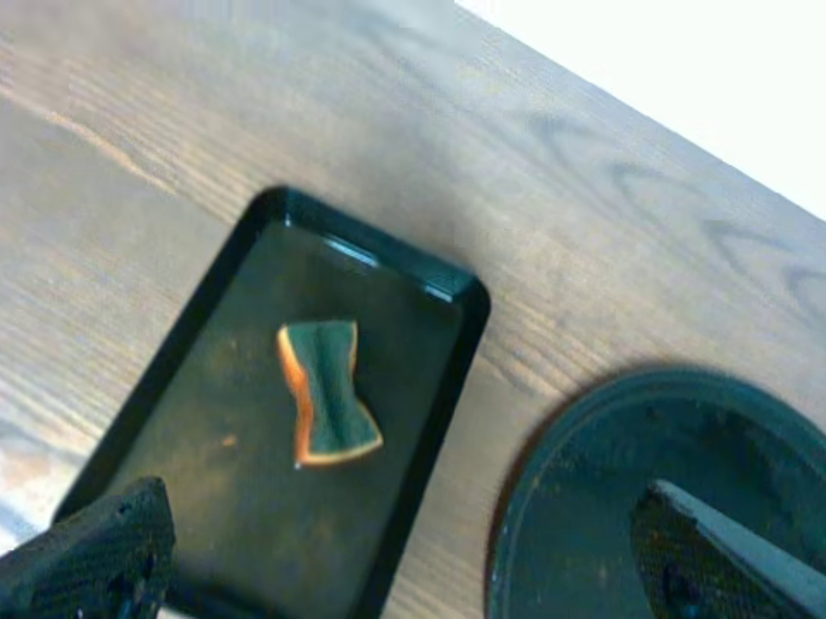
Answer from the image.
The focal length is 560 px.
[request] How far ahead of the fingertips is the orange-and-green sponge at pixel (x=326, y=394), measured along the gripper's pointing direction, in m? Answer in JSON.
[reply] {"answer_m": 0.231}
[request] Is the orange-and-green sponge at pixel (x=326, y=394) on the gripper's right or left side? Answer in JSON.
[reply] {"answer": "left"}
